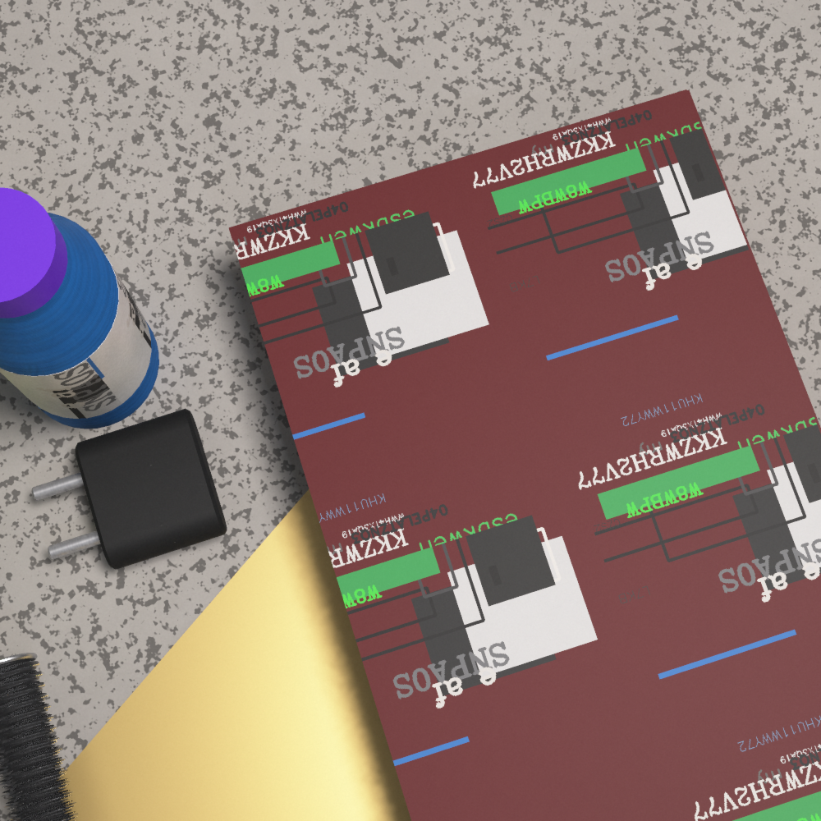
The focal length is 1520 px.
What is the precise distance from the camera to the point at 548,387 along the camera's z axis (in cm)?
44.7

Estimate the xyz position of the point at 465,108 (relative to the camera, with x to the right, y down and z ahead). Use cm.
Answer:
(1.8, -10.0, 50.4)

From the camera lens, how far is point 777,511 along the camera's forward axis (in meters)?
0.439

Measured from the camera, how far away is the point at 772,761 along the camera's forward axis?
0.423 meters

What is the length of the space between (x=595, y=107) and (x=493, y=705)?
202 mm

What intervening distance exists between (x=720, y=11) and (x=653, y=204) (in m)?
0.093

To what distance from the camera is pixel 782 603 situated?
433 mm

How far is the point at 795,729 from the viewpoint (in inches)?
16.72

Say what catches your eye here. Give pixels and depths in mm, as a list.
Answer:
- charger [143,491]: 459 mm

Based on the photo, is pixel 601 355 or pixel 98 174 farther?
pixel 98 174

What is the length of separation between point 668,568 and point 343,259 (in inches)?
5.19

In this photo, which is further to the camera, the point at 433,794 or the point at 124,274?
the point at 124,274

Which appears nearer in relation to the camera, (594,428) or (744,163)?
(594,428)

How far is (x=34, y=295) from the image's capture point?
0.377 m

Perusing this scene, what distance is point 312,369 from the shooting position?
1.473 ft

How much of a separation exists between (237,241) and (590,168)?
10.9 centimetres

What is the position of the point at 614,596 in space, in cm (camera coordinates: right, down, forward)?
(5.8, 5.3, 43.3)

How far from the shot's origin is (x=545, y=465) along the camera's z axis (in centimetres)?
44.2
